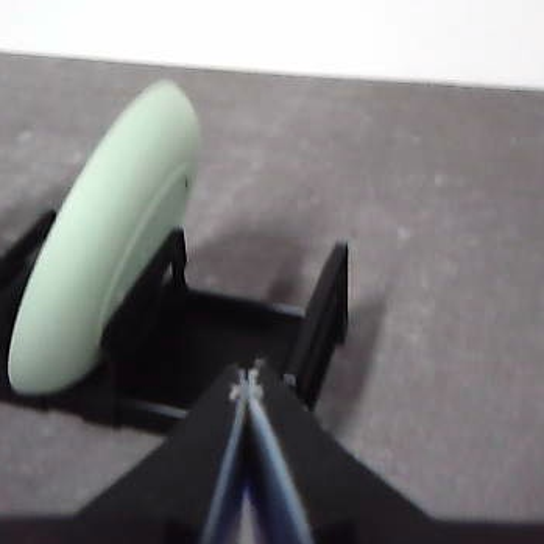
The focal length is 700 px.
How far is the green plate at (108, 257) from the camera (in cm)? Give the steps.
Physical size ≈ 17.7 cm
Edge pixels: (14, 388), (190, 103)
Size in the image = √((190 - 14)² + (388 - 103)²) = 335 px
Depth = focal length × physical size / size in the image = 700 × 17.7 / 335 = 37.0 cm
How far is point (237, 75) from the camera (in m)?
0.814
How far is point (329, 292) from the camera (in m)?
0.402
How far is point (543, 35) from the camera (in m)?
0.711
